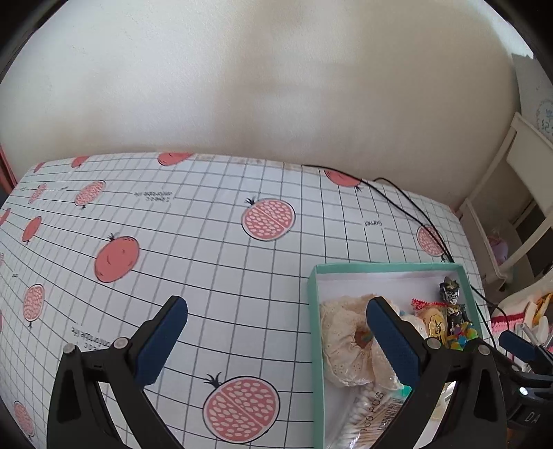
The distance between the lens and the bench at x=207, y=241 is 23.1 cm.
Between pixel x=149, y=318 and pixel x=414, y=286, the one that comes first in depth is pixel x=149, y=318.
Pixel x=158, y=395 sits 13.2 cm from the camera.
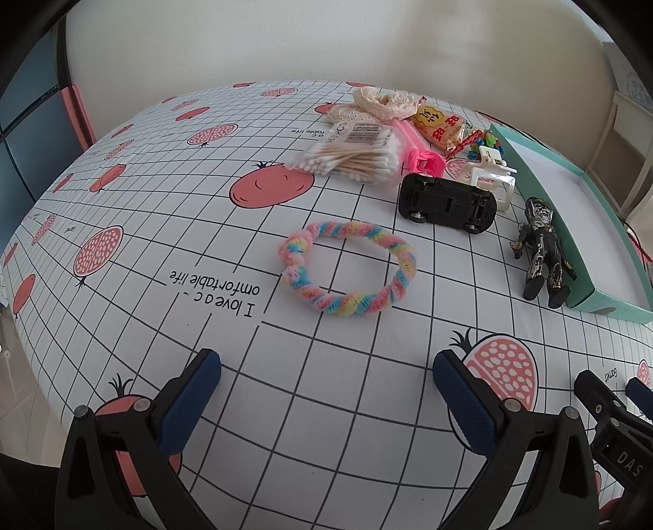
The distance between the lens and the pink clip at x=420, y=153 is 18.6 cm.
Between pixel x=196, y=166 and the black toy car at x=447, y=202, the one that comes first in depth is the black toy car at x=447, y=202.
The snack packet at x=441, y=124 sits 21.7 cm from the camera.
